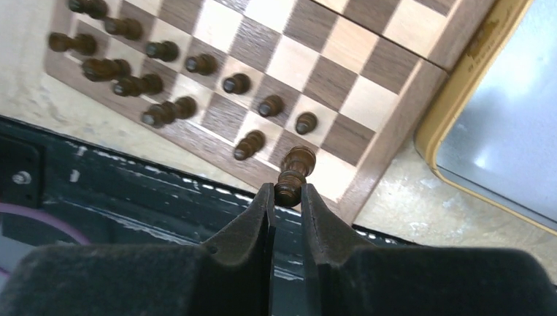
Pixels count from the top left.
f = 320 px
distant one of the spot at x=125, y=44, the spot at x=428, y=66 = The spot at x=125, y=44.
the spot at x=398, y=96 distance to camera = 21.7 cm.
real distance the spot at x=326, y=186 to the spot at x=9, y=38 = 31.8 cm.
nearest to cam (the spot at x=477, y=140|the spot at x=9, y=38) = The spot at x=477, y=140.
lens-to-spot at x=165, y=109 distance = 21.3 cm.
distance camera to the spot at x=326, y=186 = 24.6 cm.
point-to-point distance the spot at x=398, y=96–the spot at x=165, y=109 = 15.8 cm.
